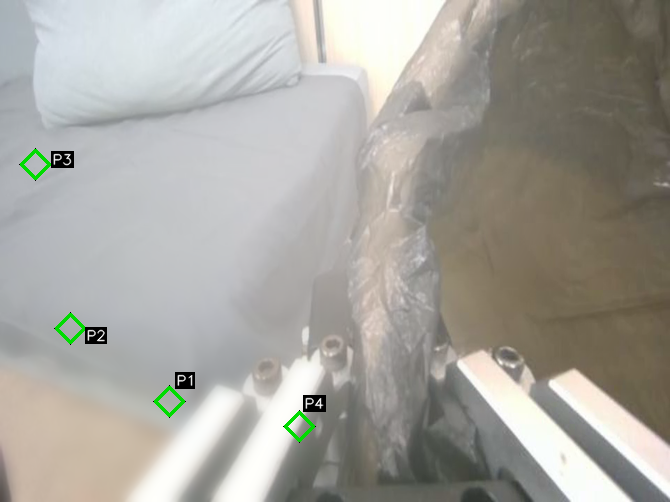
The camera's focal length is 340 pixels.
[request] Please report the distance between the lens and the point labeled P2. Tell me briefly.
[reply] It's roughly 41.6 cm from the lens.
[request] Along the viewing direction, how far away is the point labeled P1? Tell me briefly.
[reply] It's about 42.7 cm away.
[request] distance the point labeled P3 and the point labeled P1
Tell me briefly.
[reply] Roughly 56.6 cm.
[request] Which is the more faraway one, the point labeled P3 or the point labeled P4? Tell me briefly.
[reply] I'd go with the point labeled P3.
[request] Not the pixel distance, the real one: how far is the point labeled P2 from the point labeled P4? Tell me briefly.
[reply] The distance is about 46.2 cm.
